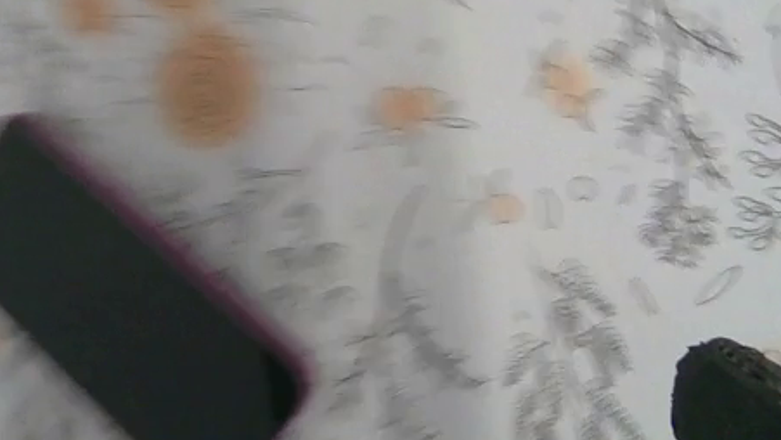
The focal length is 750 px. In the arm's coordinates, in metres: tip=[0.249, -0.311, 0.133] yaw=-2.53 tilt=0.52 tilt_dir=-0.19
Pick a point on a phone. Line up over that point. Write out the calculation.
Phone: at (170, 350)
Spot straight below the gripper: (488, 202)
Gap right in the image ≈ -0.104 m
Gap up in the image ≈ -0.056 m
Image right, in the arm's axes = (cos(yaw), sin(yaw)) = (cos(-2.53), sin(-2.53)) = (-0.819, -0.574)
Image up, in the arm's axes = (-sin(yaw), cos(yaw)) = (0.574, -0.819)
Move = gap right × image right + gap up × image up = -0.104 × (-0.819, -0.574) + (-0.056) × (0.574, -0.819) = (0.053, 0.106) m
New position = tip + move = (0.249, -0.311) + (0.053, 0.106) = (0.302, -0.205) m
Length of the move = √(0.053² + 0.106²) = 0.119 m
Lined up before the move (within 0.02 m)? 0.119 ≥ 0.02, so no
